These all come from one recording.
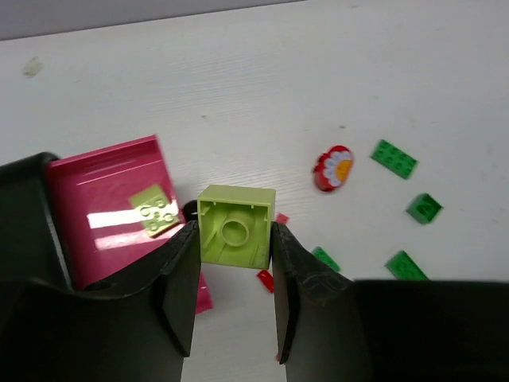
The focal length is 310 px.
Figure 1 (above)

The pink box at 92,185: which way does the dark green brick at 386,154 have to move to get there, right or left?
left
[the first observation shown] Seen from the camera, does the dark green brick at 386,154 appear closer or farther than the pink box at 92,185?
farther
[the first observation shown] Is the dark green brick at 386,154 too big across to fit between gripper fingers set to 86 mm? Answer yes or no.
no
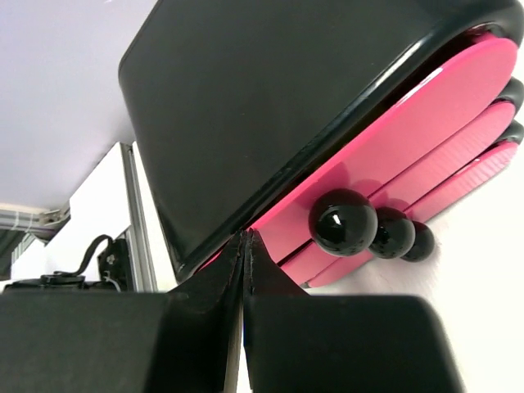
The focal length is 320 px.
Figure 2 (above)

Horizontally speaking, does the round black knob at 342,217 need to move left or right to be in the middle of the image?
left
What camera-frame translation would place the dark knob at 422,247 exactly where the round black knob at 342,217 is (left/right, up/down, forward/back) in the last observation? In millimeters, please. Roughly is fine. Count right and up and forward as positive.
(-81, +26, -92)
